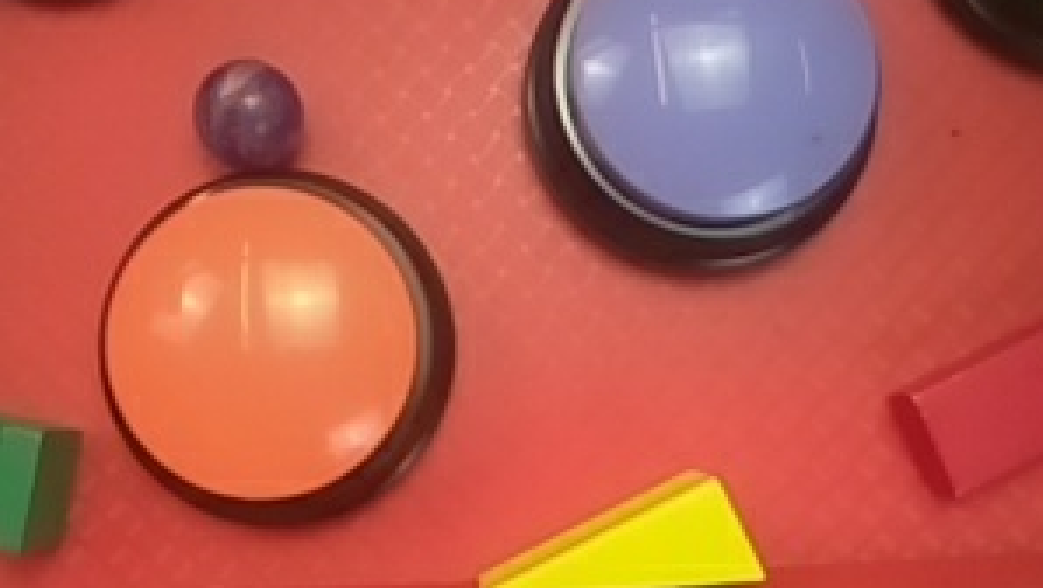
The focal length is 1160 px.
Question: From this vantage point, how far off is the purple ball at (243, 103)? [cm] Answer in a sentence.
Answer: The purple ball at (243, 103) sits 26.7 cm from the camera.

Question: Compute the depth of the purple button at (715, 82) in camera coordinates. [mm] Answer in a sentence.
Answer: The purple button at (715, 82) has a depth from the camera of 260 mm.

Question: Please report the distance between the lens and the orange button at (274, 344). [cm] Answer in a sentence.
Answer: From the viewpoint of this photo, the orange button at (274, 344) is 25.7 cm away.

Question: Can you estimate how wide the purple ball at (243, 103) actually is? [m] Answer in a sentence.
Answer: The real width of the purple ball at (243, 103) is roughly 0.024 m.

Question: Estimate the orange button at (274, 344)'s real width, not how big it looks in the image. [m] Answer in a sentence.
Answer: The width across the orange button at (274, 344) works out to 0.078 m.

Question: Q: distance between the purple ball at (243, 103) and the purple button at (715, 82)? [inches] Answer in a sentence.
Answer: The distance of the purple ball at (243, 103) from the purple button at (715, 82) is about 4.3 in.

